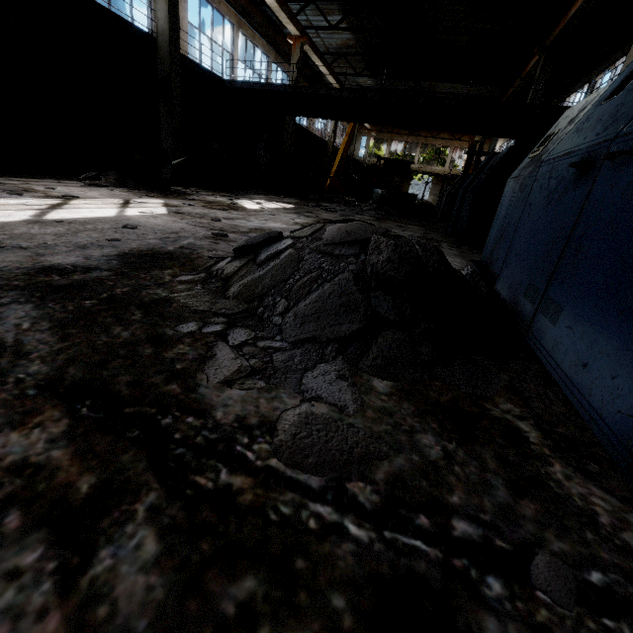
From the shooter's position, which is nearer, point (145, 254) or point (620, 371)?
point (620, 371)

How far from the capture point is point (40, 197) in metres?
4.01

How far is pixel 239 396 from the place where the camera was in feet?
3.34

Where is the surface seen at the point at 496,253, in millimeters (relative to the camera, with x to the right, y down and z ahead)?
(1940, -679, 3420)

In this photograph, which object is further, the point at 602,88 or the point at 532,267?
the point at 602,88

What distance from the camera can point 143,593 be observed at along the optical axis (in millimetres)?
522

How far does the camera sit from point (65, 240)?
2367mm

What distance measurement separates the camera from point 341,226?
73.0 inches

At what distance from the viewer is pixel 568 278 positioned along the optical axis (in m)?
1.56

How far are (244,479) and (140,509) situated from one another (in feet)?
0.70

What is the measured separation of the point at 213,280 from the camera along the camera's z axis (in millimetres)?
1934

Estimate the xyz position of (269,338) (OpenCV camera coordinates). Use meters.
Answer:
(-0.21, 0.10, 1.40)

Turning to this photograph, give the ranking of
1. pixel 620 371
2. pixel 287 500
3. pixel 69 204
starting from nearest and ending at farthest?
pixel 287 500
pixel 620 371
pixel 69 204

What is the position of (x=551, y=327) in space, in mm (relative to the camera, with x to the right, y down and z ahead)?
(1187, 57, 1600)

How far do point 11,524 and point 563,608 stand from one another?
104 centimetres

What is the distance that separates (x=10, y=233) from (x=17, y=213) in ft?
3.13

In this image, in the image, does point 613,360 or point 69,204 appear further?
point 69,204

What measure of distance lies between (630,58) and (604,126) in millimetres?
8791

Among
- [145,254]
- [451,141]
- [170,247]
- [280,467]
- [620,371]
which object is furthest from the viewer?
[451,141]

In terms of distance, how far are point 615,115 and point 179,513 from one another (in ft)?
8.46

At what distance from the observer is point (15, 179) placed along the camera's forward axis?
5305 millimetres

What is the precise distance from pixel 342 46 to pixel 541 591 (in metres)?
28.8

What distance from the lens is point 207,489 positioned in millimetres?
708
